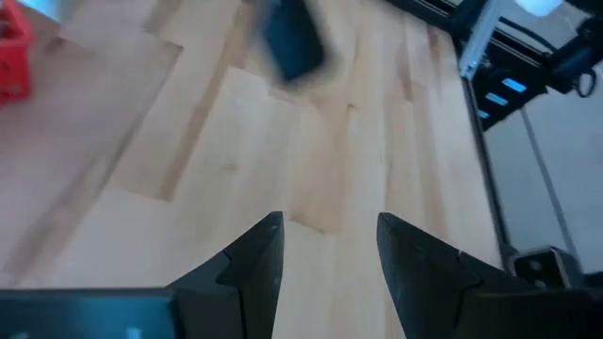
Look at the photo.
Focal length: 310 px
Input: Between point (540, 146) and point (22, 266), which is nearer the lens?
Output: point (22, 266)
Input: point (543, 57) further than 14 inches from cam
Write 1 for yes and 0 for no.
Output: 1
Input: depth from camera for point (418, 19)
Output: roughly 20.1 inches
Input: Depth-wise, point (527, 124) or point (480, 179): which comes first?
Output: point (480, 179)
